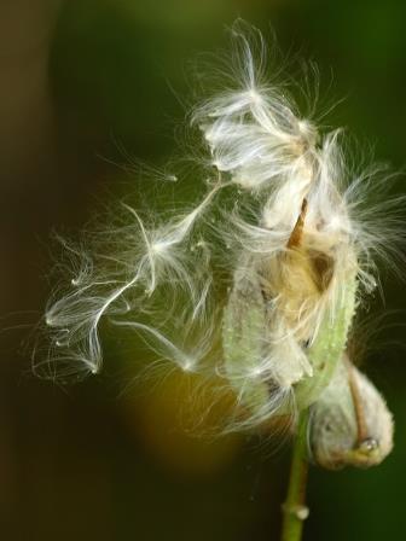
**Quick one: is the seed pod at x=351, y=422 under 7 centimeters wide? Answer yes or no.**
Yes.

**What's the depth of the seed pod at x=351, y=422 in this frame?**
The seed pod at x=351, y=422 lies at roughly 52.4 centimeters from the camera.

